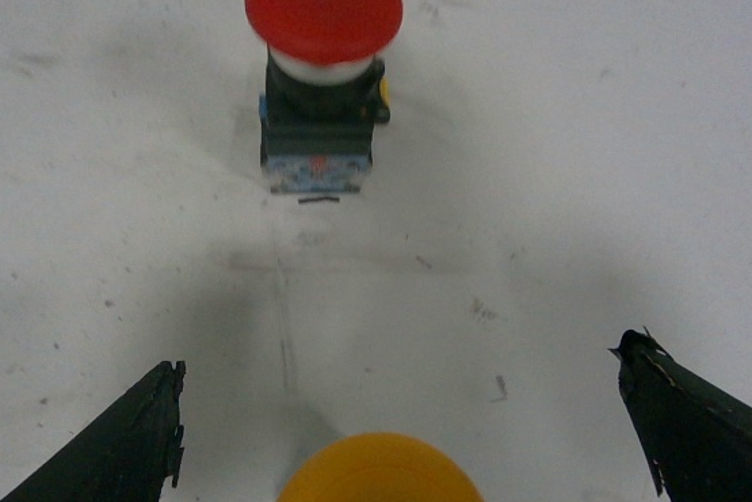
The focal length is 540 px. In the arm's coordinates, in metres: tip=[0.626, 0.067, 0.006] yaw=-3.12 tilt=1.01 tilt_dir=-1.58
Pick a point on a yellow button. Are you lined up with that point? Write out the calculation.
Yellow button: at (382, 498)
Going straight down, the gripper lands at: (345, 427)
Offset right in the picture ≈ 0.000 m
Offset up in the picture ≈ -0.023 m
Picture right, in the arm's axes = (cos(yaw), sin(yaw)) = (cos(-3.12), sin(-3.12)) = (-1.000, -0.022)
Picture up, in the arm's axes = (-sin(yaw), cos(yaw)) = (0.022, -1.000)
Move = offset right × picture right + offset up × picture up = 0.000 × (-1.000, -0.022) + (-0.023) × (0.022, -1.000) = (-0.001, 0.023) m
New position = tip + move = (0.626, 0.067) + (-0.001, 0.023) = (0.625, 0.090) m
Length of the move = √((-0.001)² + 0.023²) = 0.023 m
Lined up (within 0.02 m)? 0.023 ≥ 0.02, so no
